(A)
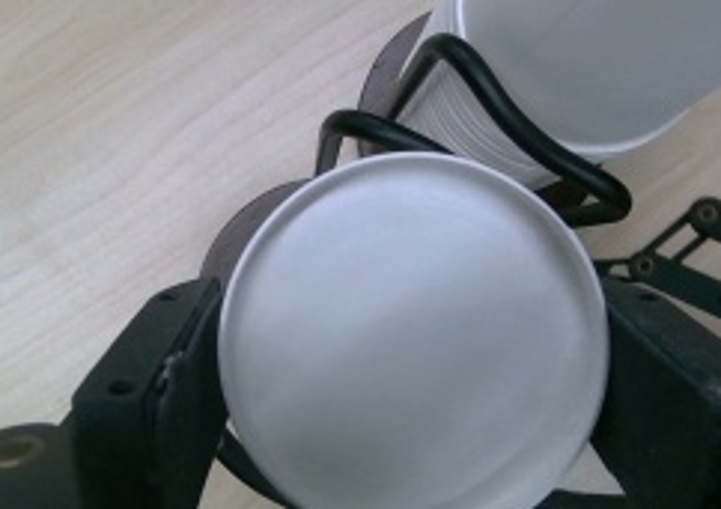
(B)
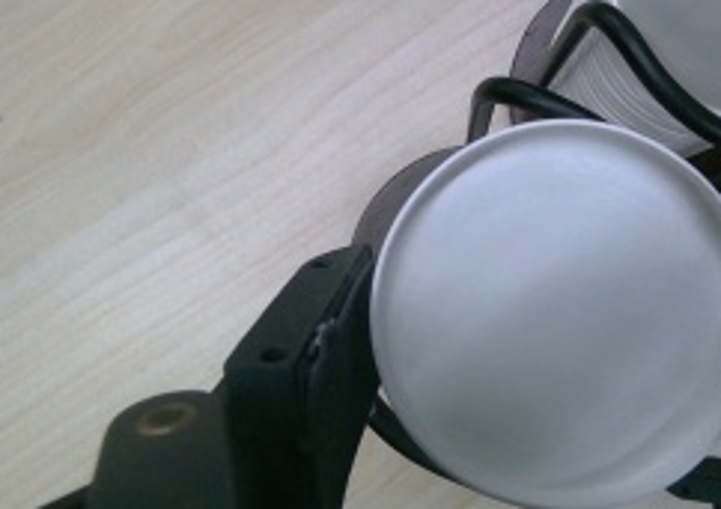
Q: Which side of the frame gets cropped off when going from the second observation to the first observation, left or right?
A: left
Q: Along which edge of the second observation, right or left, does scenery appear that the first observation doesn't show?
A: left
